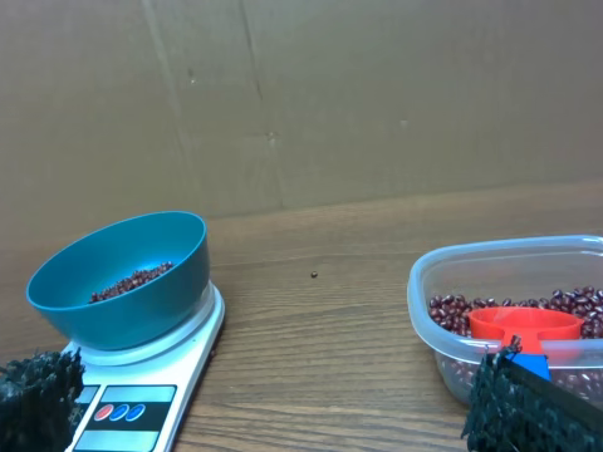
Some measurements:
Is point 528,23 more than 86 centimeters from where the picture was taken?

No.

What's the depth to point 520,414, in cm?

Around 8.1 centimeters.

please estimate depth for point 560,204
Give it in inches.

Around 20.0 inches.

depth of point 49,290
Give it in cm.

Around 37.0 centimeters.

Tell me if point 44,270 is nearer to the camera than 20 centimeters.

No.

